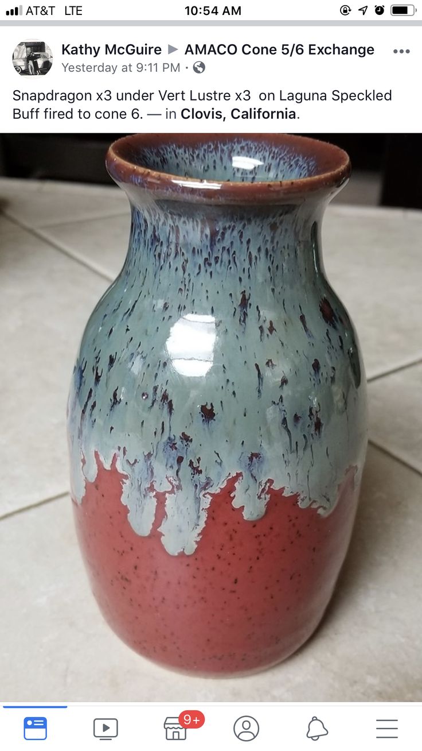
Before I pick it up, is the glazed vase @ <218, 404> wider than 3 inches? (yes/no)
yes

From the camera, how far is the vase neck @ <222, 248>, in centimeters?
~43.4 centimeters

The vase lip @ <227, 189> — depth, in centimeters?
~41.3 centimeters

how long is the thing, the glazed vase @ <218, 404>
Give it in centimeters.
~20.6 centimeters

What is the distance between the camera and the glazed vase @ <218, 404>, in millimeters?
~440 millimeters

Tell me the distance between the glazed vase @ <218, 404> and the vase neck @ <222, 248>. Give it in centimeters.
~5.8 centimeters

